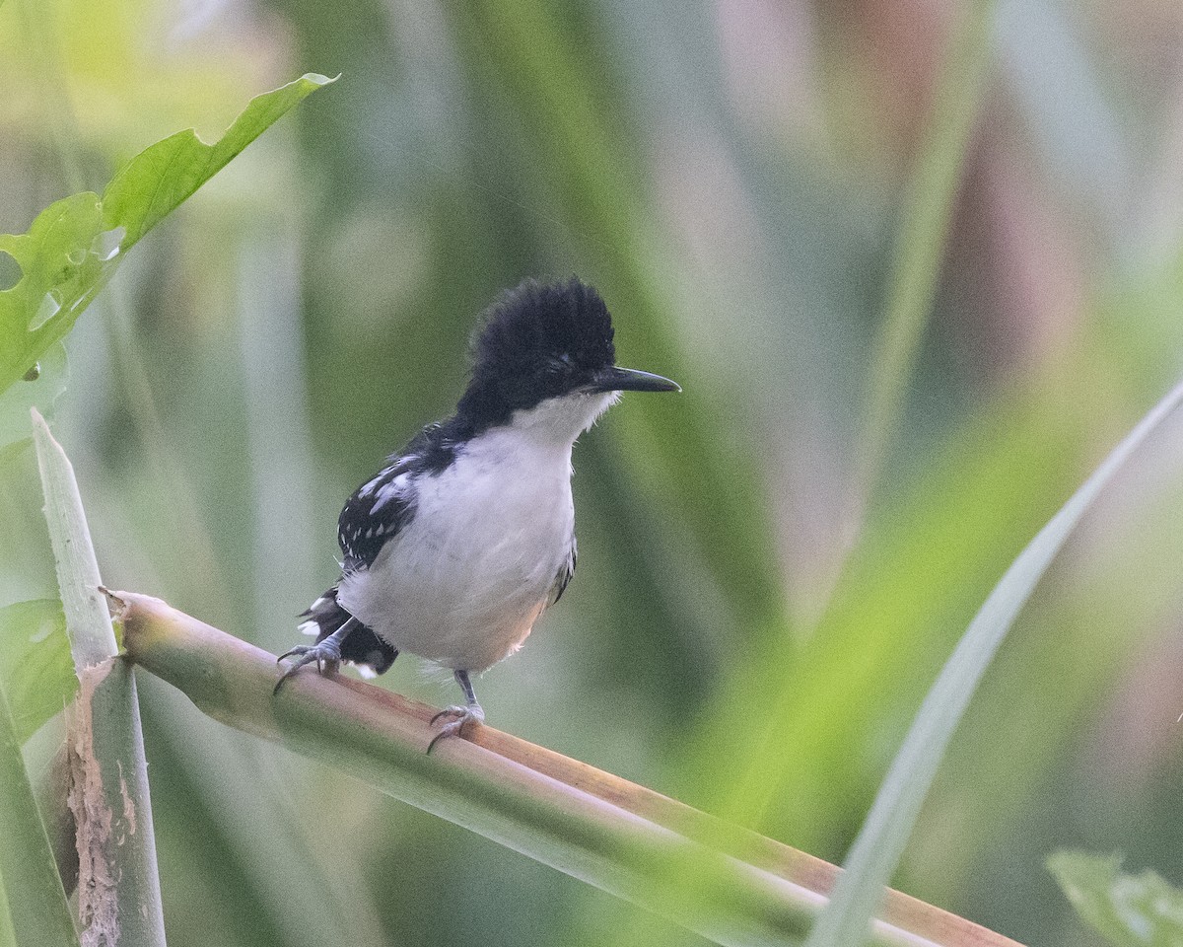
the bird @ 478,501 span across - 40 mm
